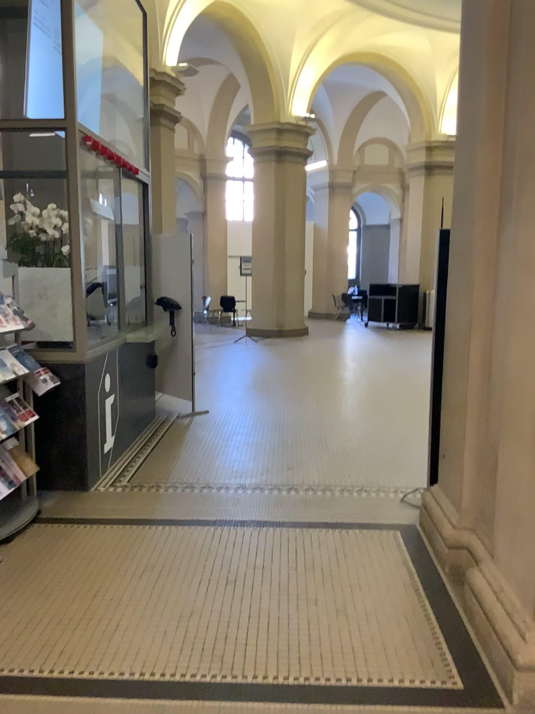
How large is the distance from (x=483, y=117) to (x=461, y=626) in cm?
232

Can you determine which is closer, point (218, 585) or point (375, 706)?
point (375, 706)

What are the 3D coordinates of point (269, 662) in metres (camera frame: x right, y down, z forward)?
(0.01, 1.23, 2.70)

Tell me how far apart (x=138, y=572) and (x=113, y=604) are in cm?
35

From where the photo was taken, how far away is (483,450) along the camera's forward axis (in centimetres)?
303

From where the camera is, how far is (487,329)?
9.82 ft

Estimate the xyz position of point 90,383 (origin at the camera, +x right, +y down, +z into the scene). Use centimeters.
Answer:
(-124, 19, 470)

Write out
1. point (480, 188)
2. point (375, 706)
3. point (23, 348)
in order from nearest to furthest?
point (375, 706), point (480, 188), point (23, 348)

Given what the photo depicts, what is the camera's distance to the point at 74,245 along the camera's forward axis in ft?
15.0

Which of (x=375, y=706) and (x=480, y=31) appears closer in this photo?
(x=375, y=706)

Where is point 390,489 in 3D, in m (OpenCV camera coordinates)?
(0.86, 0.92, 4.72)

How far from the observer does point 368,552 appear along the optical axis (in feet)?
12.3

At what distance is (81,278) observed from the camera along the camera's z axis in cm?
464

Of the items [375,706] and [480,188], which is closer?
[375,706]

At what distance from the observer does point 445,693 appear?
8.18 feet

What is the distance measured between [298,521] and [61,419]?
1.80 m

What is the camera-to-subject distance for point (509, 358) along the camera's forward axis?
2730mm

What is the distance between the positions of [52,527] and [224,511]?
1.08 meters

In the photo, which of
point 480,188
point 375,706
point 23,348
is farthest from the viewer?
point 23,348

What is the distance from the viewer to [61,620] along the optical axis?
298 cm

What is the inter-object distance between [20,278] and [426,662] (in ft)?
11.6

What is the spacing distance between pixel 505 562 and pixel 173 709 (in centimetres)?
140

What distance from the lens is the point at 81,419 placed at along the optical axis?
469 cm
